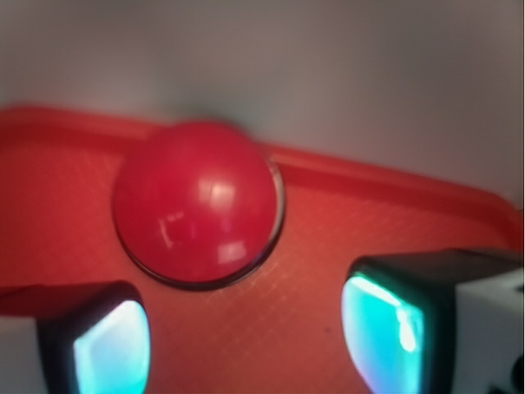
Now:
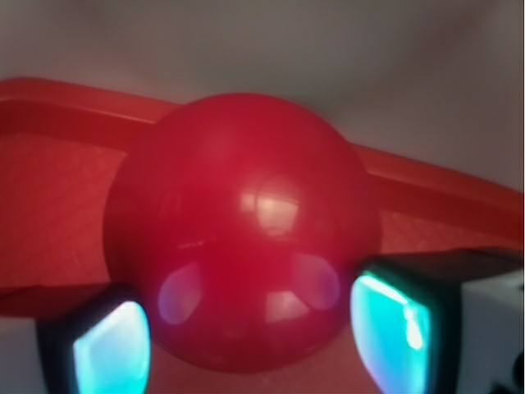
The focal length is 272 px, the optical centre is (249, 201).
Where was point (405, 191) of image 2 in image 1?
[318, 176]
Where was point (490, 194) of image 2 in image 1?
[383, 176]
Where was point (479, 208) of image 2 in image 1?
[375, 186]
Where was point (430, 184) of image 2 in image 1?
[335, 170]
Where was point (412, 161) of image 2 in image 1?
[322, 154]
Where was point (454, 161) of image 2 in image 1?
[353, 153]
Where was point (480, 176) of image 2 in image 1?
[376, 163]
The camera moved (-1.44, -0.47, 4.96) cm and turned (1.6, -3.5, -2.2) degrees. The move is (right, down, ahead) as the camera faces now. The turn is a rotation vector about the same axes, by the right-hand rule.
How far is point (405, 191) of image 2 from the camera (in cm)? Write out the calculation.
In image 1: (318, 176)
Lens distortion: small
Without the rotation = (318, 176) rotated by (-1.6, 3.5, 2.2) degrees = (337, 186)
Disparity in x = 337 − 405 = -68 px
Pixels from centre = 337 − 249 = 88 px
Depth = (focal length × move right − pixels from centre × move ahead) ÷ disparity = (272 × (-1.44) − 88 × 4.96) ÷ (-68) = (-391.68 − 436.48) ÷ (-68) = -828.16 ÷ (-68) = 12.2 cm
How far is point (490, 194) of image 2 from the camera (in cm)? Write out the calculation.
In image 1: (383, 176)
Lens distortion: too large to triangulate
Depth ≈ 11.5 cm
